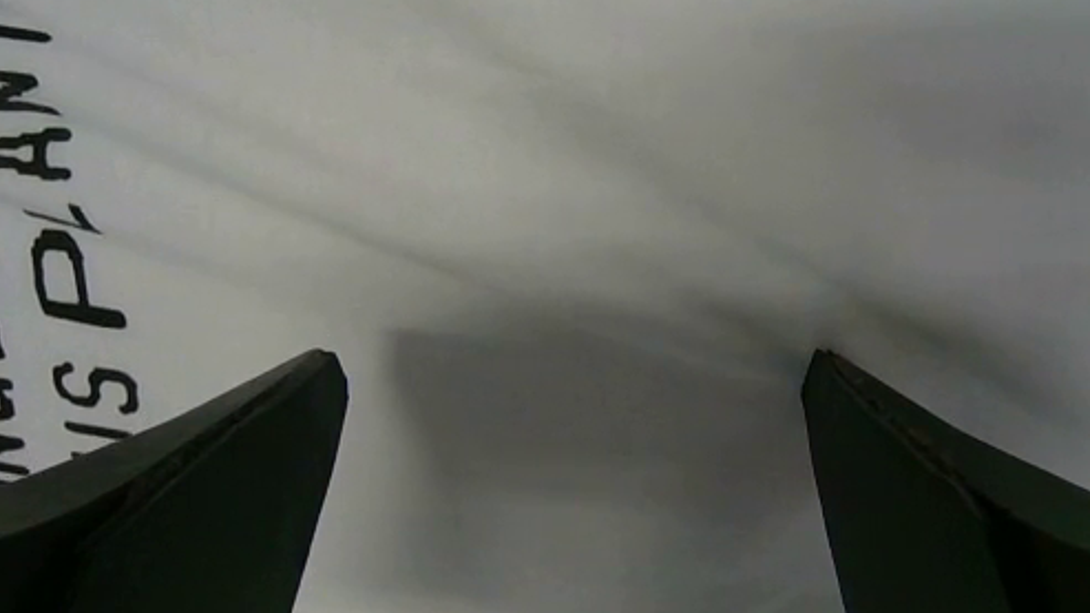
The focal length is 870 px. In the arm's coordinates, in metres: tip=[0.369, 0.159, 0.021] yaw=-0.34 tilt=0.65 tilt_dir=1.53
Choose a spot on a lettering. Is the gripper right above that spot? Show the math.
Lettering: at (25, 156)
Going straight down, the gripper lands at: (582, 363)
Offset right in the picture ≈ -0.109 m
Offset up in the picture ≈ 0.033 m
Picture right, in the arm's axes = (cos(yaw), sin(yaw)) = (cos(-0.34), sin(-0.34)) = (0.943, -0.333)
Picture up, in the arm's axes = (-sin(yaw), cos(yaw)) = (0.333, 0.943)
Move = offset right × picture right + offset up × picture up = -0.109 × (0.943, -0.333) + 0.033 × (0.333, 0.943) = (-0.092, 0.067) m
Goal = tip + move = (0.369, 0.159) + (-0.092, 0.067) = (0.277, 0.226) m
Distance to move = √((-0.092)² + 0.067²) = 0.114 m
Lined up (within 0.02 m)? 0.114 ≥ 0.02, so no
